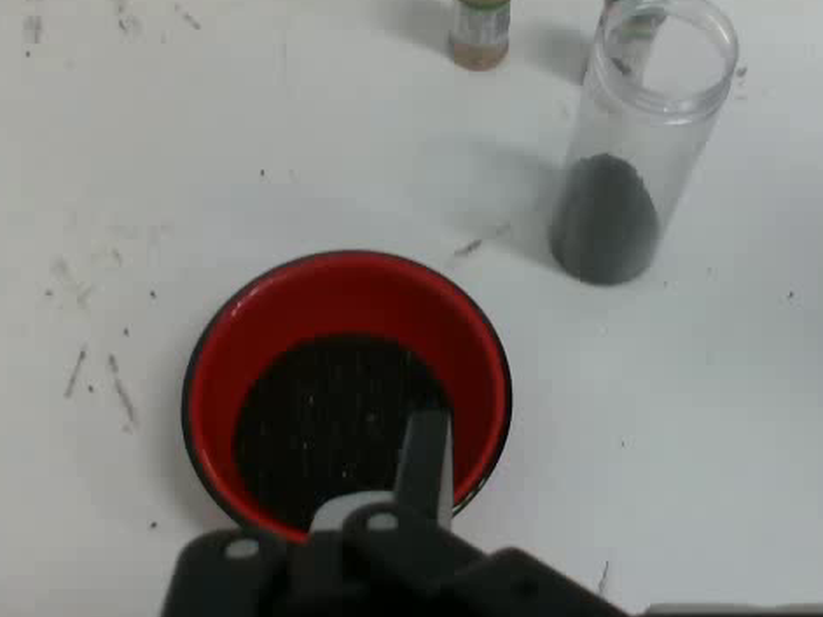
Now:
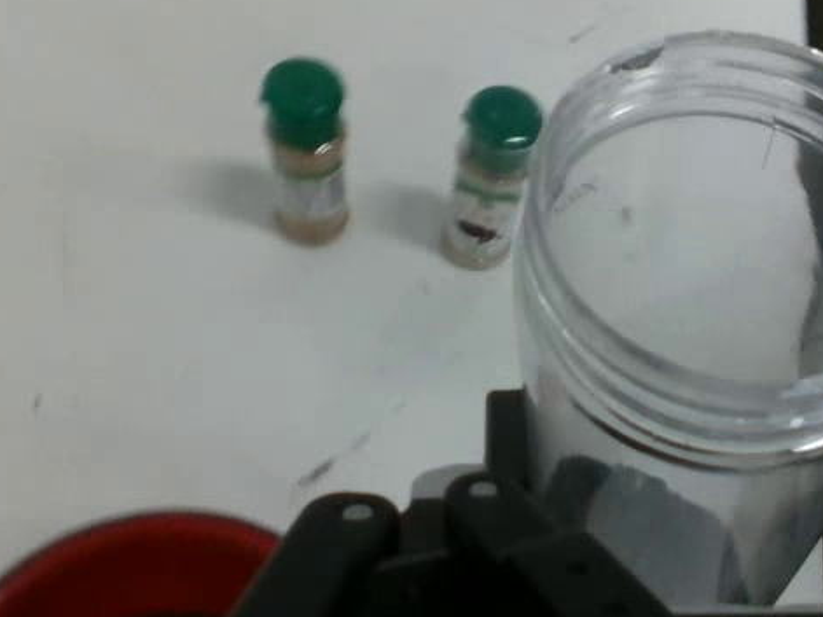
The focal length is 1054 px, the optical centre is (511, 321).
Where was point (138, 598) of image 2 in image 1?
[336, 315]
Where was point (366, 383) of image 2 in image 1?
[511, 183]
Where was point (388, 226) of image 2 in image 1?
[540, 58]
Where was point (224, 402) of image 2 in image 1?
[401, 186]
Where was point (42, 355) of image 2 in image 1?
[265, 135]
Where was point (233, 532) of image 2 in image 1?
[410, 270]
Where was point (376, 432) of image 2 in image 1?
[517, 222]
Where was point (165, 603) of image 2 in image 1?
[354, 322]
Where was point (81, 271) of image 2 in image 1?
[295, 73]
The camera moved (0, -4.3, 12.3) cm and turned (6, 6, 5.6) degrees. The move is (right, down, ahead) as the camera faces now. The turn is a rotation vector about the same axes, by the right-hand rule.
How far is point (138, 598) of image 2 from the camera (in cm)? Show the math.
Same point in image 1: (336, 315)
Lens distortion: small
Without the rotation = (336, 315) rotated by (-6, -6, -5.6) degrees = (225, 450)
Disparity in y = 450 - 598 = -148 px
Pixels from centre = 450 - 321 = 129 px
Depth = (focal length · move down - pixels from centre · move ahead) / disparity = (1054 · (-4.3) - 129 · 12.3) / (-148) = (-4532.2 - 1586.7) / (-148) = -6118.9 / (-148) = 41.3 cm
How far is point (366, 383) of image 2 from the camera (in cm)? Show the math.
Same point in image 1: (511, 183)
Lens distortion: small
Without the rotation = (511, 183) rotated by (-6, -6, -5.6) degrees = (393, 300)
Disparity in y = 300 - 383 = -83 px
Pixels from centre = 300 - 321 = -21 px
Depth = (focal length · move down - pixels from centre · move ahead) / disparity = (1054 · (-4.3) - (-21) · 12.3) / (-83) = (-4532.2 - (-258.3)) / (-83) = -4273.9 / (-83) = 51.5 cm
